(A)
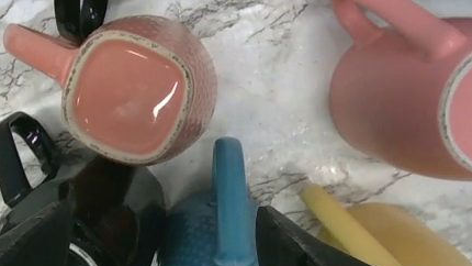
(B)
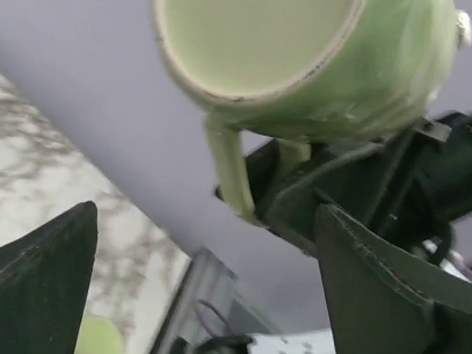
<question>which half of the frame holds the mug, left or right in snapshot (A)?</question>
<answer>right</answer>
